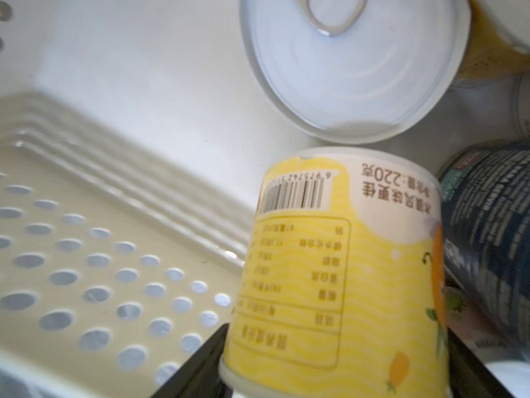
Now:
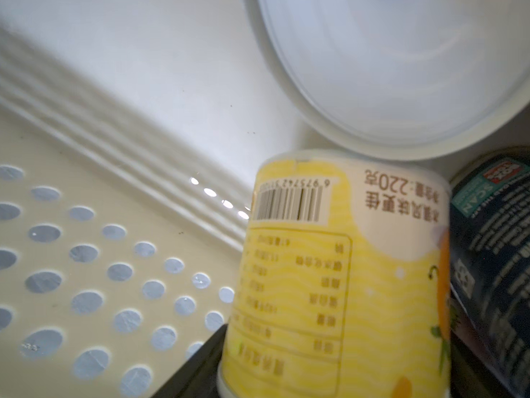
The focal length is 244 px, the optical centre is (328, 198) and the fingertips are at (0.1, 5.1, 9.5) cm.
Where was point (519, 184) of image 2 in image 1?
[479, 163]
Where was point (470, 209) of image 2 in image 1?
[447, 194]
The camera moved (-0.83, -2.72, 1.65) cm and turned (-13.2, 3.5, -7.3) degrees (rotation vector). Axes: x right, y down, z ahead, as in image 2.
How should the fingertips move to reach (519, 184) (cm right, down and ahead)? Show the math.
Match in image 1: (479, 163)
Lens distortion: small
Corrected for the turn = (479, 163) rotated by (13.2, -3.5, 7.3) degrees = (473, 125)
Parallax in y = 125 - 184 = -59 px
Pixels from centre = 125 - 198 = -73 px
Depth = (focal length * move down - pixels from centre * move ahead) / parallax = (244 * (-2.72) - (-73) * 1.65) / (-59) = (-663.68 - (-120.45)) / (-59) = -543.23 / (-59) = 9.2 cm
Right of the camera = (x - centre x) * depth / focal length = (519 - 328) * 9.2 / 244 = 7.2 cm
Down from the camera = (y - centre y) * depth / focal length = (184 - 198) * 9.2 / 244 = -0.5 cm
From the fingertips = (right, down, depth) - fingertips = (7.2, -0.5, 9.2) - (0.1, 5.1, 9.5) = (7.1, -5.6, -0.3) cm
Would the fingertips close on that exact spot? no
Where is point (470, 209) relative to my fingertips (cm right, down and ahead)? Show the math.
Match in image 1: (447, 194)
Lens distortion: small
Corrected for the turn = (447, 194) rotated by (13.2, -3.5, 7.3) degrees = (435, 152)
Parallax in y = 152 - 209 = -57 px
Pixels from centre = 152 - 198 = -46 px
Depth = (focal length * move down - pixels from centre * move ahead) / parallax = (244 * (-2.72) - (-46) * 1.65) / (-57) = (-663.68 - (-75.9)) / (-57) = -587.78 / (-57) = 10.3 cm
Right of the camera = (x - centre x) * depth / focal length = (470 - 328) * 10.3 / 244 = 6.0 cm
Down from the camera = (y - centre y) * depth / focal length = (209 - 198) * 10.3 / 244 = 0.5 cm
From the fingertips = (right, down, depth) - fingertips = (6.0, 0.5, 10.3) - (0.1, 5.1, 9.5) = (5.9, -4.6, 0.8) cm
Would the fingertips close on that exact spot? no
